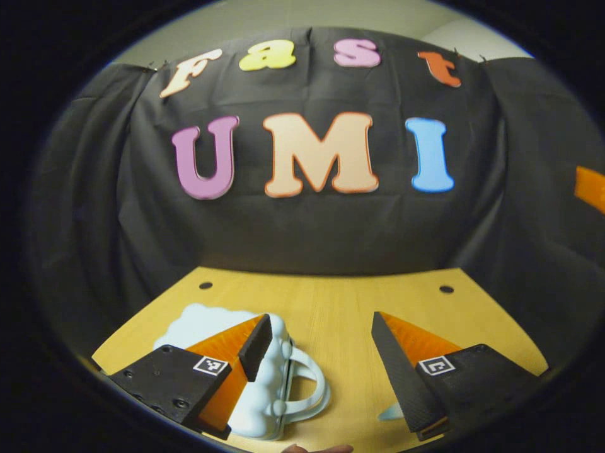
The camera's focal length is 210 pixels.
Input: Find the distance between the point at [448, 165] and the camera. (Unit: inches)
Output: Depth: 20.9 inches.
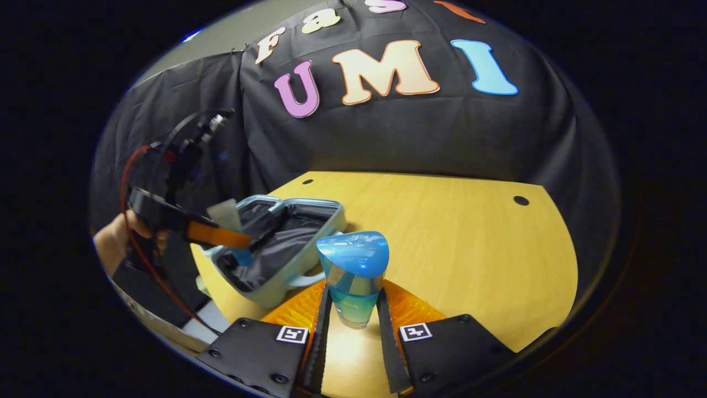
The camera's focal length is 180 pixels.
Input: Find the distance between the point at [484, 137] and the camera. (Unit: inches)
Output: Depth: 17.9 inches.
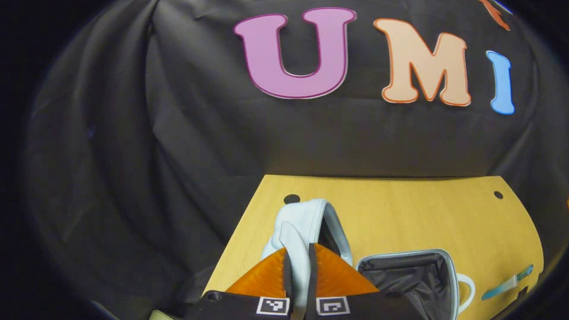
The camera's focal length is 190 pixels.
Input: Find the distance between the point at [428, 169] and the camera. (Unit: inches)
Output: Depth: 21.2 inches.
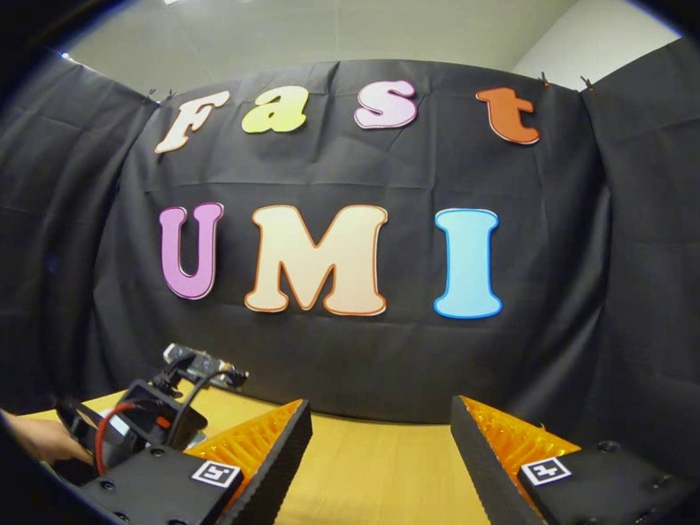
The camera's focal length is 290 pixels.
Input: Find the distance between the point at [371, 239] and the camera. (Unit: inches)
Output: Depth: 28.9 inches.
